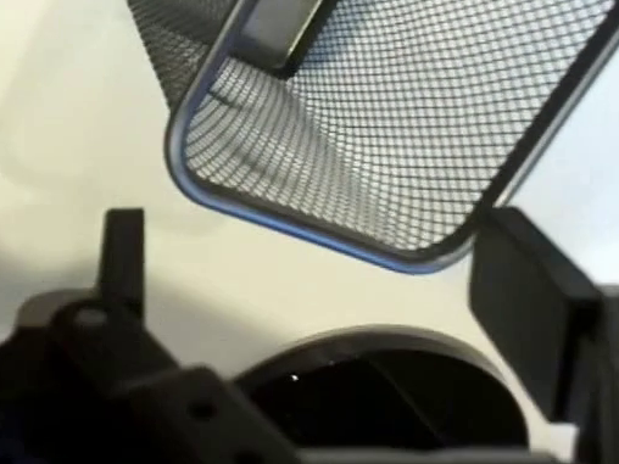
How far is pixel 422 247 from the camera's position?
0.25m

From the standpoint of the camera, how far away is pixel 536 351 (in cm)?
14.9

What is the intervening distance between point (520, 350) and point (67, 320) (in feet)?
0.25

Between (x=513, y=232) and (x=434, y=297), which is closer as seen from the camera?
(x=513, y=232)

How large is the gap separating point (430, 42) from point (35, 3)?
125mm

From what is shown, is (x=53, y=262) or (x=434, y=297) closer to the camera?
(x=53, y=262)

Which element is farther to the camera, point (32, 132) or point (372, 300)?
point (372, 300)

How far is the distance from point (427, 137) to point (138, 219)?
133 millimetres

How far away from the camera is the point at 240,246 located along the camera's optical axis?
1.195 ft

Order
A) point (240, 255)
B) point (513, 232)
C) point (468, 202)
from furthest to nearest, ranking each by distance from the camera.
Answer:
1. point (240, 255)
2. point (468, 202)
3. point (513, 232)

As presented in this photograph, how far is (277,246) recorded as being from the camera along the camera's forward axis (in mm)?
372

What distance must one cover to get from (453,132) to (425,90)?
19 millimetres

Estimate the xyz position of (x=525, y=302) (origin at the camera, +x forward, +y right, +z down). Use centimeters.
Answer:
(15.3, 3.3, 1.1)

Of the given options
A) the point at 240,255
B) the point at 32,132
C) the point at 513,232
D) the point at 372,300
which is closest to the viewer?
the point at 513,232

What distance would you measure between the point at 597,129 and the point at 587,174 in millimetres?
22

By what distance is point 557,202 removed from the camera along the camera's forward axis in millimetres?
421

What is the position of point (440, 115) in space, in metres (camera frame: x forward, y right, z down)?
(0.267, 0.037, -0.034)

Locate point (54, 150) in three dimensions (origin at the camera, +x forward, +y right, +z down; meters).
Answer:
(0.307, -0.090, -0.029)

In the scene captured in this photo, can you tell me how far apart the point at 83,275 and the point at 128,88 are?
0.08m

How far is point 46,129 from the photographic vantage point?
30.1 cm

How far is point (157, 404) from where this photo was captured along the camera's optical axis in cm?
9.6

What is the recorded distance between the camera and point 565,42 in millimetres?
241

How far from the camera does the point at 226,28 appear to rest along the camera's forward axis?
0.618 feet
